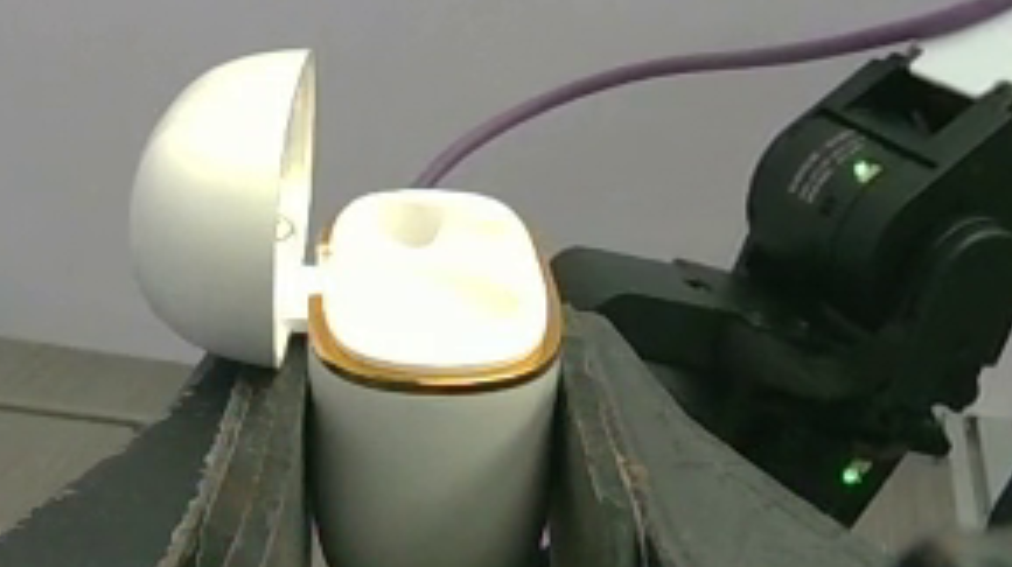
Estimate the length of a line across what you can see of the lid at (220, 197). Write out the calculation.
True size: about 2.6 cm
Edge pixels: (213, 353), (227, 66)
Size in the image = sqrt((227 - 213)^2 + (353 - 66)^2) = 287 px
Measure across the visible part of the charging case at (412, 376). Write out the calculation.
True size: about 5.2 cm
Edge pixels: (206, 73), (535, 557)
Size in the image = sqrt((535 - 206)^2 + (557 - 73)^2) = 585 px
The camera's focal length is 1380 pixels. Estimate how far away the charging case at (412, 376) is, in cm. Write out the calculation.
Distance from the camera = focal length * true size / size in the image = 1380 * 5.2 / 585 = 12.3 cm
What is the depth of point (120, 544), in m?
0.081
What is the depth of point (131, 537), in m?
0.083
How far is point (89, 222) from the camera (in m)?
0.919
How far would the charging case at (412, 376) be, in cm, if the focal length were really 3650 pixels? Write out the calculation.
Distance from the camera = focal length * true size / size in the image = 3650 * 5.2 / 585 = 32.4 cm
